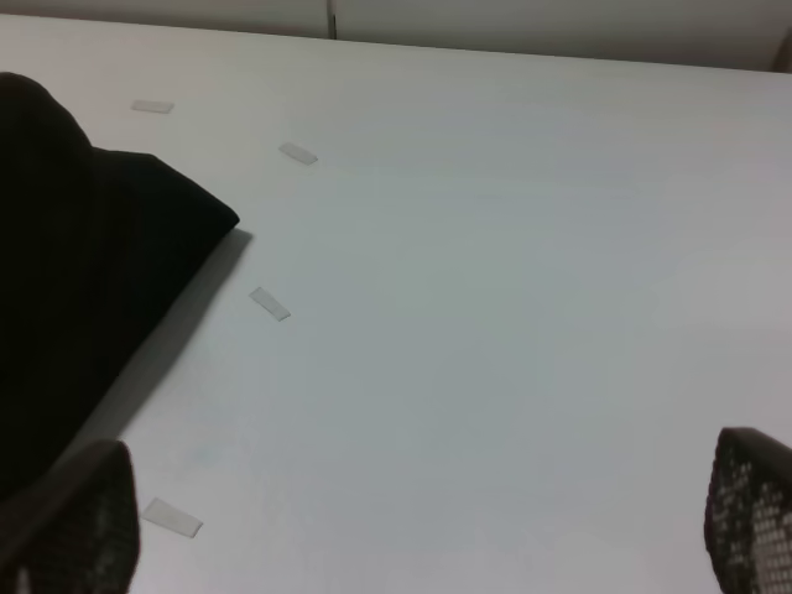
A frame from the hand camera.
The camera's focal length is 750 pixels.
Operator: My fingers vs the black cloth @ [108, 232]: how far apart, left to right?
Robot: Close to 0.152 m left.
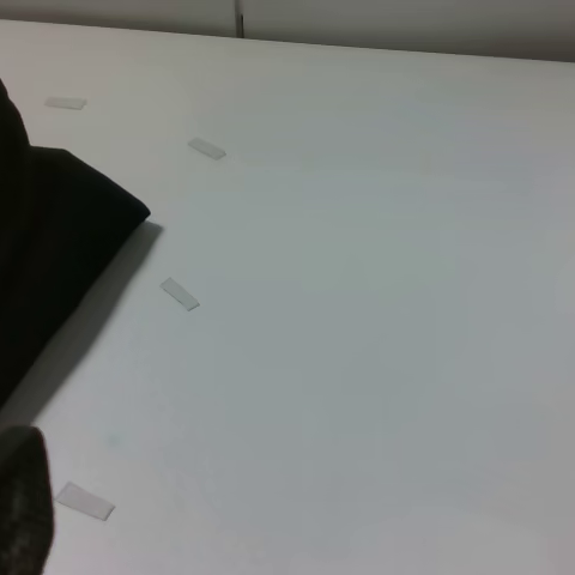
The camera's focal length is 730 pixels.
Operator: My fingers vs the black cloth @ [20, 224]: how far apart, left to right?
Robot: Close to 0.154 m left.
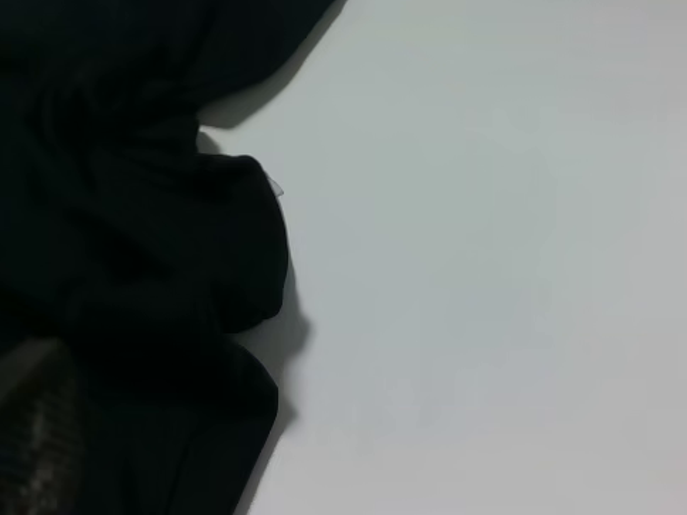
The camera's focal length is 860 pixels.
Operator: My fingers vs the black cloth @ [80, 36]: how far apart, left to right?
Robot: Close to 0.159 m left.
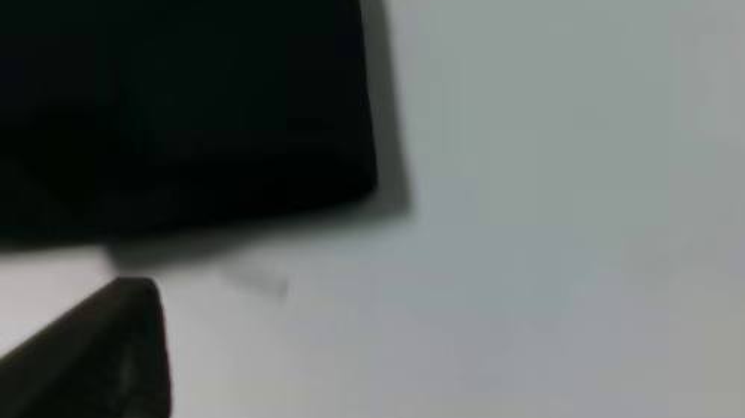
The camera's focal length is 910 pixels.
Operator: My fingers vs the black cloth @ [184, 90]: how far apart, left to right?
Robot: Close to 0.129 m left.
